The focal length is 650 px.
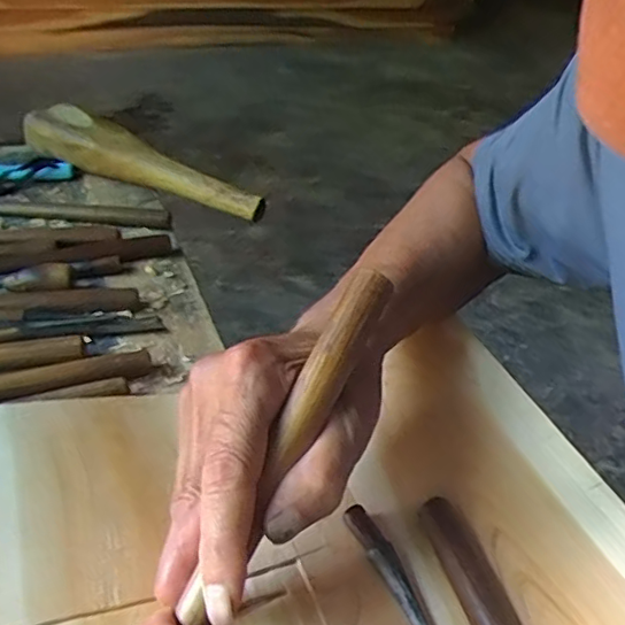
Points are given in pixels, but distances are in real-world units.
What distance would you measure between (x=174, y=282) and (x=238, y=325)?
723mm

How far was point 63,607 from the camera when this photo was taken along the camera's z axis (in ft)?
0.900

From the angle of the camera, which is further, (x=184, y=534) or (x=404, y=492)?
(x=404, y=492)

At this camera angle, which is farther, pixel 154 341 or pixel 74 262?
pixel 74 262

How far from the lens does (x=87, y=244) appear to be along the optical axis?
0.575 meters

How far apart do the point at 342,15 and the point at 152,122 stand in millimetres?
971

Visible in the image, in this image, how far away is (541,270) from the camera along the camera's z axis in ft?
1.400

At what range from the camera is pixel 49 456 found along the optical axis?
33.7 centimetres

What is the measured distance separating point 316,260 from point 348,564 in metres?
1.249

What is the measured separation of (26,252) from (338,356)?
0.396m

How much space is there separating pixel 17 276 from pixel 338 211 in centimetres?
128.2

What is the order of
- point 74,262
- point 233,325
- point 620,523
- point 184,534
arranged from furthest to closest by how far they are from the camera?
1. point 233,325
2. point 74,262
3. point 620,523
4. point 184,534

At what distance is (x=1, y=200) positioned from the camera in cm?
64.7

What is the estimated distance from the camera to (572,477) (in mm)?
359

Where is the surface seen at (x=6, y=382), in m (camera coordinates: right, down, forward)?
(-0.206, 0.047, 0.434)

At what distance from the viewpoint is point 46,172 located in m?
0.680

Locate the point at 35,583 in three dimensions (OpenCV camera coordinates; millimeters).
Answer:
(-119, 116, 278)

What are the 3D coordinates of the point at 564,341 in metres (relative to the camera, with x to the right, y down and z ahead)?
(0.519, 0.060, 1.331)

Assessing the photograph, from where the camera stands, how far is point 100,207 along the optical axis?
0.631 m

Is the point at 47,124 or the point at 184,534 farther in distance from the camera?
the point at 47,124

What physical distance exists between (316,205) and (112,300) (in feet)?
4.177

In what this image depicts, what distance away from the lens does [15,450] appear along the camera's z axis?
33.4 centimetres

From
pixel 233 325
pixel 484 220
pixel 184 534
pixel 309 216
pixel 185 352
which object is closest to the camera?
pixel 184 534
